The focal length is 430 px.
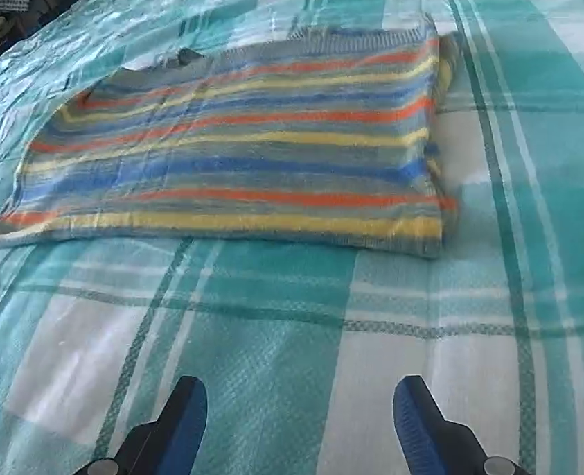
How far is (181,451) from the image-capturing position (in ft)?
0.29

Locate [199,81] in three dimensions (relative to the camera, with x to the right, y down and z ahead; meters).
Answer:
(-0.087, -0.149, 0.382)

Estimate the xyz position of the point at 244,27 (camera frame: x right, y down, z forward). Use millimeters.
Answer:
(-56, -253, 468)

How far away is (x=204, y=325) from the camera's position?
198mm

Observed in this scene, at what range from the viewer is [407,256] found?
0.667 ft

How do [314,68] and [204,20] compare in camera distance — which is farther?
[204,20]

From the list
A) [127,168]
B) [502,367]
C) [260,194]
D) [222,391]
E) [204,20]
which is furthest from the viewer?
[204,20]

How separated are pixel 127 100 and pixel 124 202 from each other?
187mm

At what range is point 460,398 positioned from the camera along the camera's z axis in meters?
0.15

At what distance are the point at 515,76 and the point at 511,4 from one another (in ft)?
0.60

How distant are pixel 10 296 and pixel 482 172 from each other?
31.3 cm

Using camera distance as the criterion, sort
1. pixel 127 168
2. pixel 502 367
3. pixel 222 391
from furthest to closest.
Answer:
1. pixel 127 168
2. pixel 222 391
3. pixel 502 367

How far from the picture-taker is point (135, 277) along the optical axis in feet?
0.74

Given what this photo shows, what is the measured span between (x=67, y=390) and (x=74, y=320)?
1.69 inches

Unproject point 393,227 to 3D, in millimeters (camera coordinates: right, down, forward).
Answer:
(50, -5, 205)

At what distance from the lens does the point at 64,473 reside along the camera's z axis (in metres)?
0.15

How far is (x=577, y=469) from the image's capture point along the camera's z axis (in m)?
0.11

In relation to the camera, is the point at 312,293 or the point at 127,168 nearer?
the point at 312,293

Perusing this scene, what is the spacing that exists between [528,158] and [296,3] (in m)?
0.38

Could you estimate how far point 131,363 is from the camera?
190mm

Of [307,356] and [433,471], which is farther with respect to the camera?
[307,356]

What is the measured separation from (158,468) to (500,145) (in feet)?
0.82

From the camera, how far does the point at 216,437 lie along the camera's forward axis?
16.7 cm
